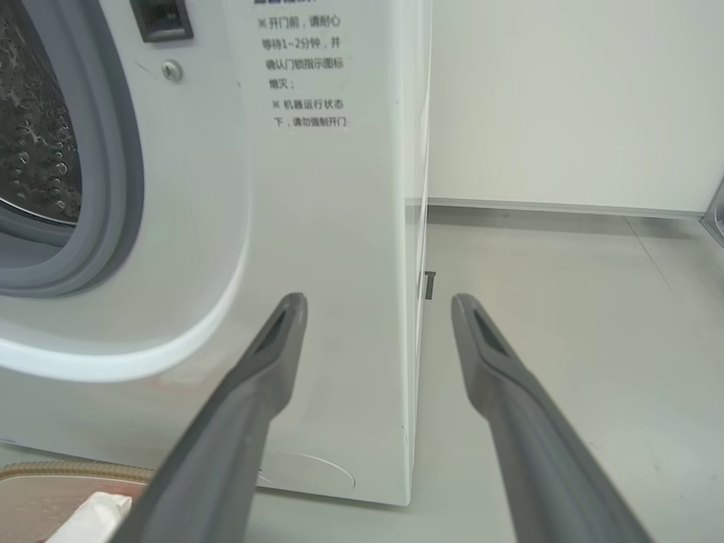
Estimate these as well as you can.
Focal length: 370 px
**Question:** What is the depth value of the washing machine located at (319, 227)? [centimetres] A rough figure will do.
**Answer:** approximately 17cm

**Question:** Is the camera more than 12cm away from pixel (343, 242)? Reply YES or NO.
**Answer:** YES

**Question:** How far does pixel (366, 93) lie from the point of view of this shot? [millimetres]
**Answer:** approximately 127mm

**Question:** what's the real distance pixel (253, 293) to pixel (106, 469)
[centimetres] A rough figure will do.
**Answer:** approximately 26cm

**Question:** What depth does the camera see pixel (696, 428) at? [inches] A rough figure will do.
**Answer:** approximately 18in

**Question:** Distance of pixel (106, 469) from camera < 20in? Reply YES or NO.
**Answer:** YES

